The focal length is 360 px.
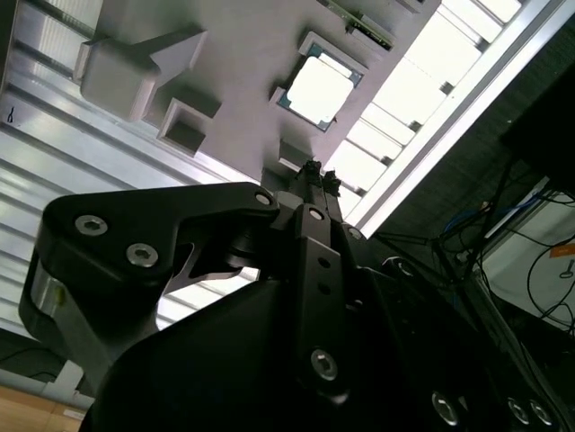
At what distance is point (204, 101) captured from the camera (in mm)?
301

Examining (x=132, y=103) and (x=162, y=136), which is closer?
(x=132, y=103)

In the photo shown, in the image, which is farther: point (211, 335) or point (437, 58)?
point (437, 58)

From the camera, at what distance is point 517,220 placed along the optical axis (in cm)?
120.2

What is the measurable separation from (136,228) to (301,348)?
0.147ft

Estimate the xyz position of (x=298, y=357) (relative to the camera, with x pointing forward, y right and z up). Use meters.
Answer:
(0.064, 0.002, -0.026)

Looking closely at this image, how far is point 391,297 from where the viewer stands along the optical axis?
9.4cm

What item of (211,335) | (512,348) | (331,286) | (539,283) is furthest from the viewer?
(539,283)

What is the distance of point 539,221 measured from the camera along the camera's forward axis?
1.199 meters

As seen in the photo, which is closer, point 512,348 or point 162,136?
point 162,136

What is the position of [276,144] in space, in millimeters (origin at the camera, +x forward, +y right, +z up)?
(324, -9, 63)

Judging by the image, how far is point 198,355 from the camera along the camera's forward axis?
0.205 feet

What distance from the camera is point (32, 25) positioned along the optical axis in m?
0.280

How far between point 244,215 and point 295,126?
22.2 cm

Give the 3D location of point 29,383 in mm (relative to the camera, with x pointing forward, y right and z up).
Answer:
(829, -604, -398)

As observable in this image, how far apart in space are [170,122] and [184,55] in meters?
0.052

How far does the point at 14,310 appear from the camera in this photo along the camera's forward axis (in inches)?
17.82

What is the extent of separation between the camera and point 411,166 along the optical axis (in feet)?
1.117

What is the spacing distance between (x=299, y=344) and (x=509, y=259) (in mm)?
1483

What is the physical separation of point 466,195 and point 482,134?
0.773 ft

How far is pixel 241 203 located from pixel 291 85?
20.1 cm

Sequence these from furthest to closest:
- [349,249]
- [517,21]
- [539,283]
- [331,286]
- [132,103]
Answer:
1. [539,283]
2. [517,21]
3. [132,103]
4. [349,249]
5. [331,286]

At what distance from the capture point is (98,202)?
81mm
